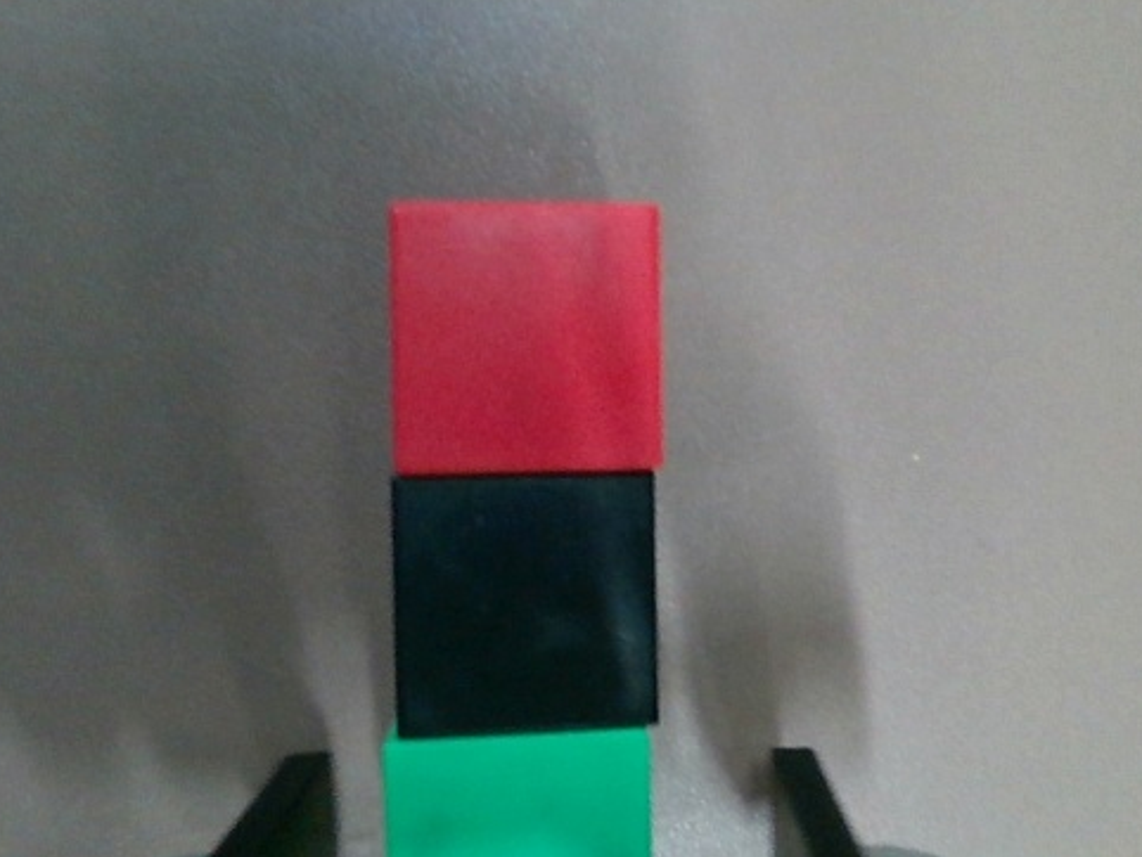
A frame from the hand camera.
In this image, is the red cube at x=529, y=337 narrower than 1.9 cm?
No
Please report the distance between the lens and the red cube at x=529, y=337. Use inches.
4.6
